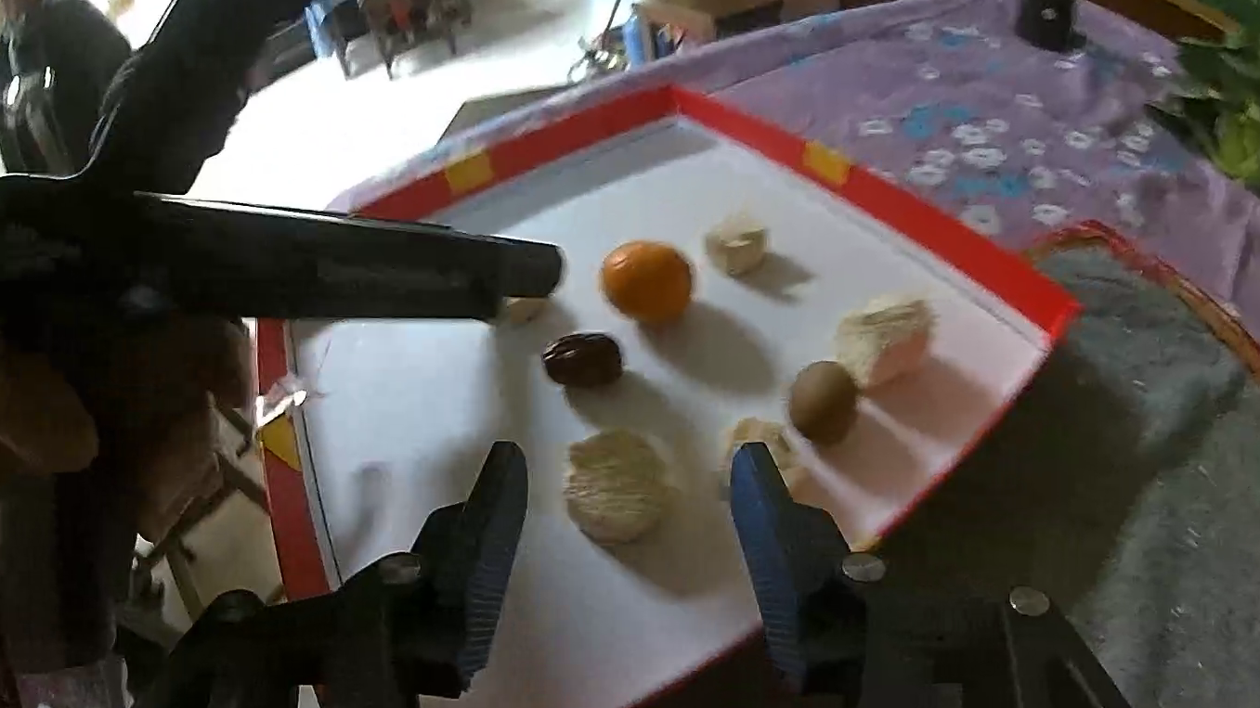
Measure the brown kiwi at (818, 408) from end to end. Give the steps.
Real span ~ 2.4 cm
Edge pixels: (802, 437), (843, 366)
Apparent span = sqrt((843 - 802)**2 + (437 - 366)**2) = 82 px
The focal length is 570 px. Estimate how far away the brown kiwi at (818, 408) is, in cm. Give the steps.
Distance from the camera = focal length * real span / apparent span = 570 * 2.4 / 82 = 16.7 cm
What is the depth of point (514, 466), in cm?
10.6
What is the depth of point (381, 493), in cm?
17.9
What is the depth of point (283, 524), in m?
0.147
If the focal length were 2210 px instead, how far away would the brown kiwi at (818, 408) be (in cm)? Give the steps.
Distance from the camera = focal length * real span / apparent span = 2210 * 2.4 / 82 = 64.7 cm
